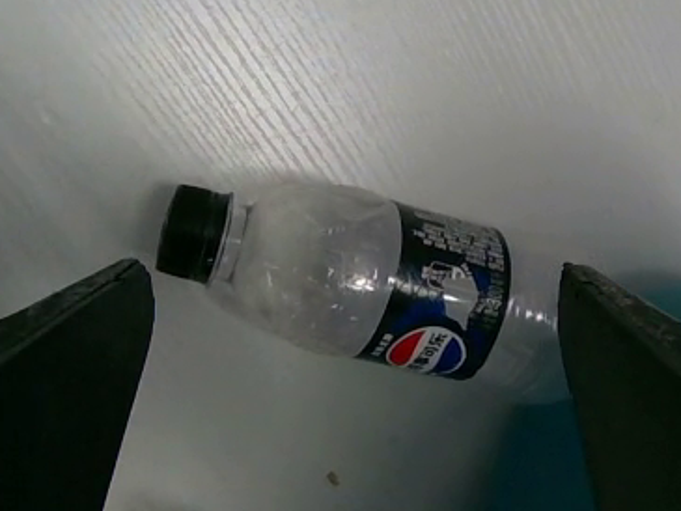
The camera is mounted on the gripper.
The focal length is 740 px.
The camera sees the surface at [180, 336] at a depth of 26.7 centimeters.
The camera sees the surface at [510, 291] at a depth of 24.3 centimeters.
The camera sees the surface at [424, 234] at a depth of 24.0 centimeters.
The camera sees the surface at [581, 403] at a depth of 13.2 centimeters.
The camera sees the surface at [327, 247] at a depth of 23.2 centimeters.
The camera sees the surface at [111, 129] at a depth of 24.4 centimeters.
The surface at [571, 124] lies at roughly 30.7 centimeters from the camera.
